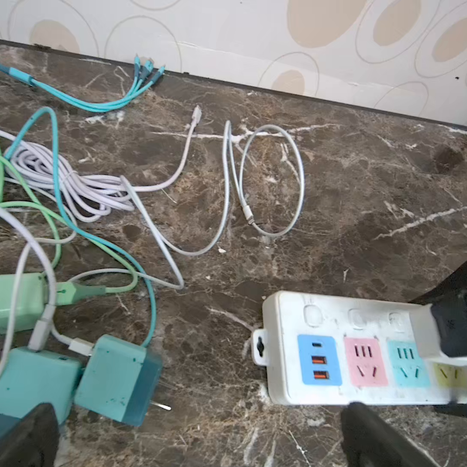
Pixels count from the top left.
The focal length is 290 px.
<question>In standard pixel coordinates, does the teal plug have a larger x-coordinate than the strip?</question>
<answer>no</answer>
<question>If this picture were rotated 180 degrees, would the teal plug end up to the right or left of the strip?</question>
<answer>right</answer>
